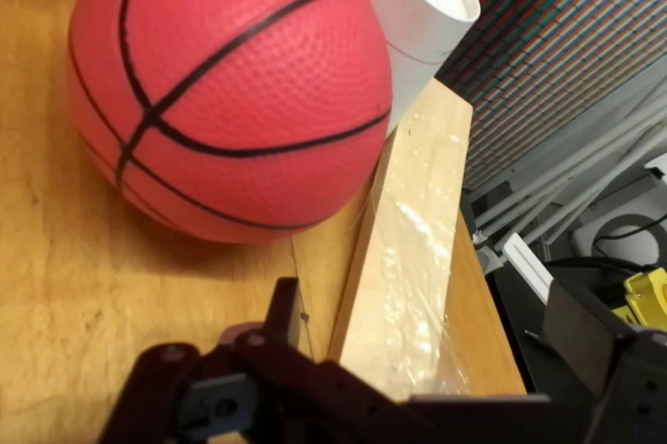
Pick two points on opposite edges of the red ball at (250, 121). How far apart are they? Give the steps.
Actual span ≈ 10.6 cm
Edges: (74, 121), (387, 121)
Span in the image = 387 − 74 = 313 px
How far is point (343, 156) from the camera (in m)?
0.156
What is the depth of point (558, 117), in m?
1.365
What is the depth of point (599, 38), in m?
1.096
